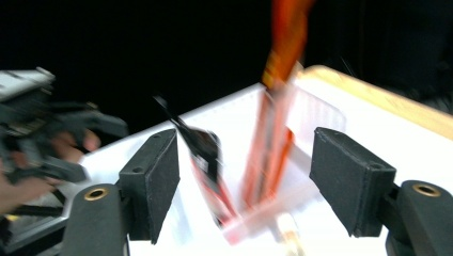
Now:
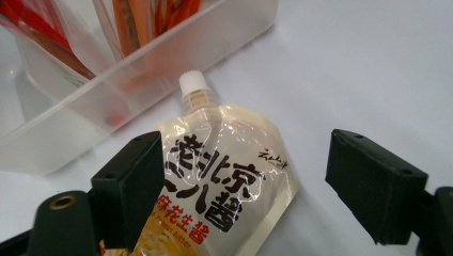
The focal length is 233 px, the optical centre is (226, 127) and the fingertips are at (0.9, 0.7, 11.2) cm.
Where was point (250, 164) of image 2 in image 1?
out of view
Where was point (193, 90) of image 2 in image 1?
[287, 229]
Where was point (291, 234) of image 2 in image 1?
out of view
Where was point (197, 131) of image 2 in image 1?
out of view
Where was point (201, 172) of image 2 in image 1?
out of view
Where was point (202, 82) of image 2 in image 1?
[292, 223]
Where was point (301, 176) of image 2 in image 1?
out of view
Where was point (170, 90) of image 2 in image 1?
[267, 221]
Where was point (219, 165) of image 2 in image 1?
out of view
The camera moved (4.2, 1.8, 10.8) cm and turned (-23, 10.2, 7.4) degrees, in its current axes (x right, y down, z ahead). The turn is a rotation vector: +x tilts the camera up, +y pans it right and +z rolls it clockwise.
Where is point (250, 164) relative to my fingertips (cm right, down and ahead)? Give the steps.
Match in image 1: out of view, so can't triangulate
Depth ≈ 11.9 cm
Right of the camera = (x − centre x) × depth / focal length = (250 − 226) × 11.9 / 233 = 1.2 cm
Down from the camera = (y − centre y) × depth / focal length = (164 − 127) × 11.9 / 233 = 1.9 cm
Offset = (right, down, depth) − fingertips = (1.2, 1.9, 11.9) − (0.9, 0.7, 11.2) = (0.3, 1.2, 0.7) cm
Would the fingertips close on that exact spot? maybe
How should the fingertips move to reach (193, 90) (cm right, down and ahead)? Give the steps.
Match in image 1: (287, 229)
Lens distortion: small
With the camera's turn undone = (287, 229) rotated by (23, -10.2, -7.4) degrees = (246, 123)
Disparity in x = 246 − 193 = 53 px
Pixels from centre = 246 − 226 = 20 px
Depth = (focal length × move right − pixels from centre × move ahead) / disparity = (233 × 4.2 − 20 × 10.8) / 53 = (978.6 − 216) / 53 = 762.6 / 53 = 14.4 cm
Right of the camera = (x − centre x) × depth / focal length = (193 − 226) × 14.4 / 233 = -2.0 cm
Down from the camera = (y − centre y) × depth / focal length = (90 − 127) × 14.4 / 233 = -2.3 cm
Offset = (right, down, depth) − fingertips = (-2.0, -2.3, 14.4) − (0.9, 0.7, 11.2) = (-2.9, -3.0, 3.2) cm
Would the fingertips close on that exact spot? no
